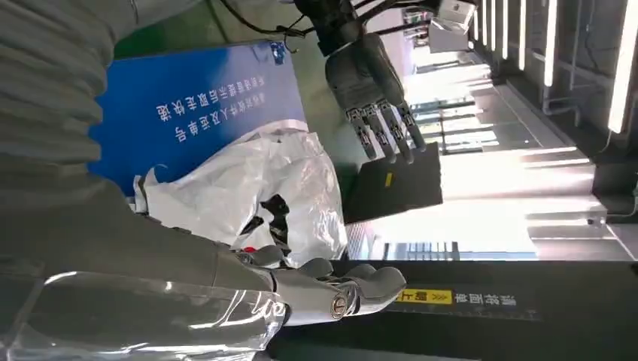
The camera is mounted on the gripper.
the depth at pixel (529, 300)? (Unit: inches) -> 14.0 in
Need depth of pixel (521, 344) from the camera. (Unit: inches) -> 12.5 in
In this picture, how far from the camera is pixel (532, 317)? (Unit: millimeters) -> 337 mm
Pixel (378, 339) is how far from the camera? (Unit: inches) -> 14.4 in
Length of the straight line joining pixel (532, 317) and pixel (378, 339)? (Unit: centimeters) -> 16.3 cm
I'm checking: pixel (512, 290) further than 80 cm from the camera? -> nope
